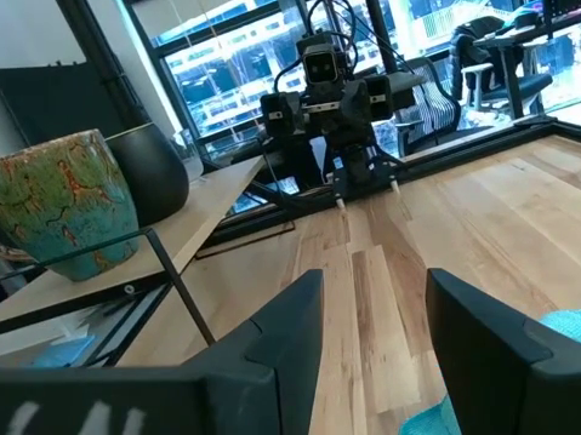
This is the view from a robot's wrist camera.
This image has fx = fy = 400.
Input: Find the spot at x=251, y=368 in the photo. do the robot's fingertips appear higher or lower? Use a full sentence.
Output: In the photo, the robot's fingertips appear higher than the spot at x=251, y=368.
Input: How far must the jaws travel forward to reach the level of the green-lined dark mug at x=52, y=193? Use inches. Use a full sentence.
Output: For the fingertips to be even with the green-lined dark mug at x=52, y=193, the arm must advance 7.7 in.
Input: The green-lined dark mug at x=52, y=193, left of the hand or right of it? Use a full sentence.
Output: To center on the green-lined dark mug at x=52, y=193, the arm must translate left.
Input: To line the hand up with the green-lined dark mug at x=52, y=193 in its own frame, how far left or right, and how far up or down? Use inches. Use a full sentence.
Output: Move the gripper 9.3 in to the left and 1.3 in down.
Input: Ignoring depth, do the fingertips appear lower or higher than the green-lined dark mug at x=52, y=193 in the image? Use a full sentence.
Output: In the image, the fingertips appear lower than the green-lined dark mug at x=52, y=193.
